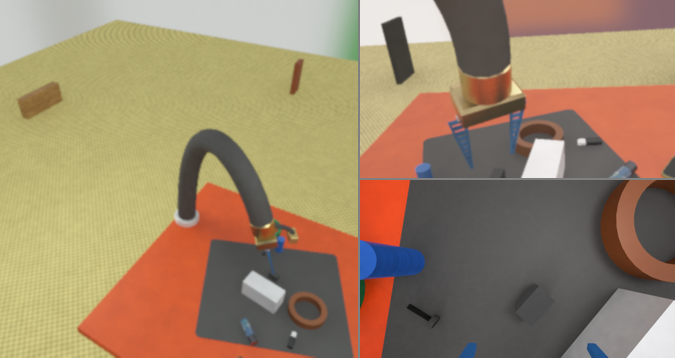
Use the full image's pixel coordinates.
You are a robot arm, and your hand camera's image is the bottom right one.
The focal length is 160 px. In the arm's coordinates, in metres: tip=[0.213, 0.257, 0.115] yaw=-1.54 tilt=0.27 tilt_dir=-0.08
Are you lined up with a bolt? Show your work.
Bolt: at (425, 315)
Where the gripper would land: (523, 314)
Offset right in the picture ≈ -0.090 m
Offset up in the picture ≈ 0.001 m
Picture right, in the arm's axes = (cos(yaw), sin(yaw)) = (cos(-1.54), sin(-1.54)) = (0.031, -1.000)
Picture up, in the arm's axes = (-sin(yaw), cos(yaw)) = (1.000, 0.031)
Move = offset right · picture right + offset up · picture up = -0.090 · (0.031, -1.000) + 0.001 · (1.000, 0.031) = (-0.002, 0.090) m
Target = tip + move = (0.213, 0.257) + (-0.002, 0.090) = (0.211, 0.347) m
Length of the move = √((-0.002)² + 0.090²) = 0.090 m
Lined up (within 0.02 m)? 0.090 ≥ 0.02, so no
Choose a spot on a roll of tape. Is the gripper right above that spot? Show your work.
Roll of tape: at (625, 235)
Where the gripper would land: (523, 314)
Offset right in the picture ≈ 0.082 m
Offset up in the picture ≈ 0.075 m
Picture right, in the arm's axes = (cos(yaw), sin(yaw)) = (cos(-1.54), sin(-1.54)) = (0.031, -1.000)
Picture up, in the arm's axes = (-sin(yaw), cos(yaw)) = (1.000, 0.031)
Move = offset right · picture right + offset up · picture up = 0.082 · (0.031, -1.000) + 0.075 · (1.000, 0.031) = (0.078, -0.080) m
Target = tip + move = (0.213, 0.257) + (0.078, -0.080) = (0.291, 0.177) m
Length of the move = √(0.078² + (-0.080)²) = 0.112 m
Lined up (within 0.02 m)? 0.112 ≥ 0.02, so no
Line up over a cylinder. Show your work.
Cylinder: at (388, 261)
Where the gripper would land: (523, 314)
Offset right in the picture ≈ -0.095 m
Offset up in the picture ≈ 0.050 m
Picture right, in the arm's axes = (cos(yaw), sin(yaw)) = (cos(-1.54), sin(-1.54)) = (0.031, -1.000)
Picture up, in the arm's axes = (-sin(yaw), cos(yaw)) = (1.000, 0.031)
Move = offset right · picture right + offset up · picture up = -0.095 · (0.031, -1.000) + 0.050 · (1.000, 0.031) = (0.047, 0.097) m
Target = tip + move = (0.213, 0.257) + (0.047, 0.097) = (0.260, 0.354) m
Length of the move = √(0.047² + 0.097²) = 0.108 m
Lined up before moving (within 0.02 m)? 0.108 ≥ 0.02, so no
